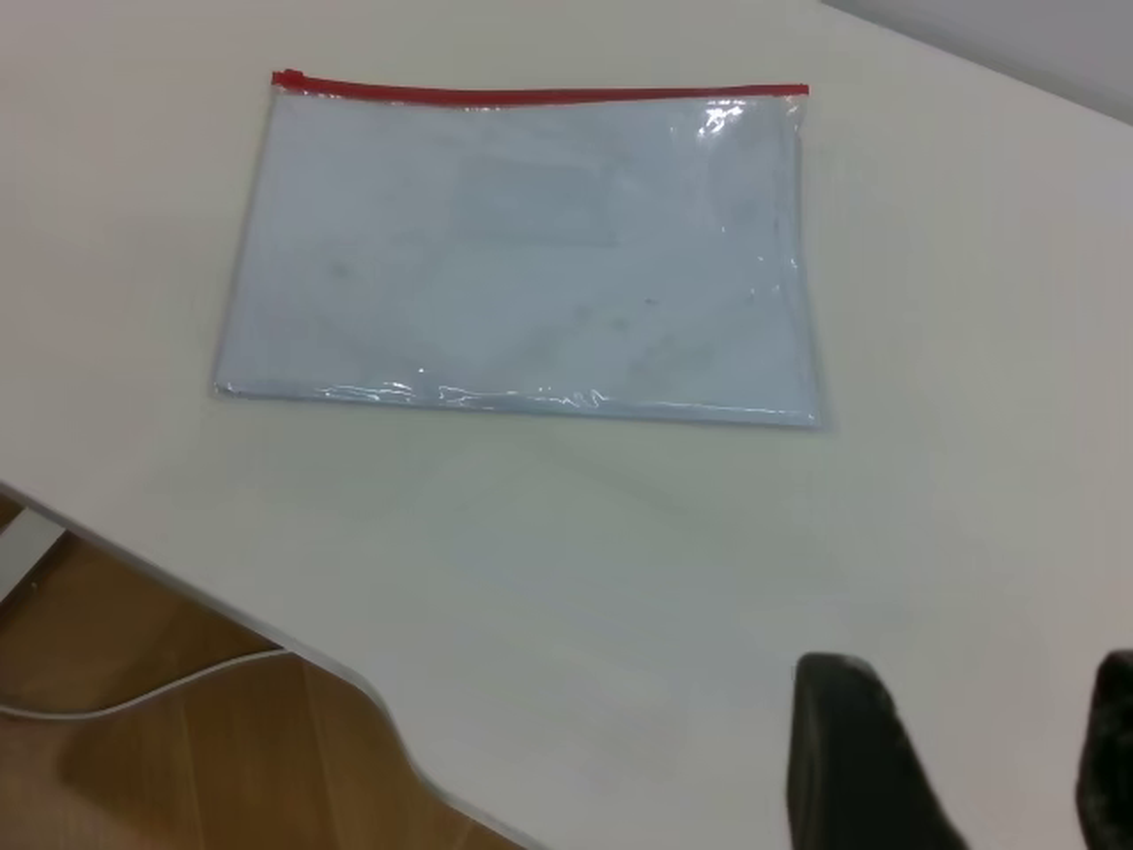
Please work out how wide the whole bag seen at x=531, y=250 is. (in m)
About 0.317 meters.
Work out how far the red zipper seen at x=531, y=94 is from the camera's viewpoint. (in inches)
About 26.7 inches.
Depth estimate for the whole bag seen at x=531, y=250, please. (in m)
About 0.613 meters.
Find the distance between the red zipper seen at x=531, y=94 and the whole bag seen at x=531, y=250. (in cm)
About 12.7 centimeters.
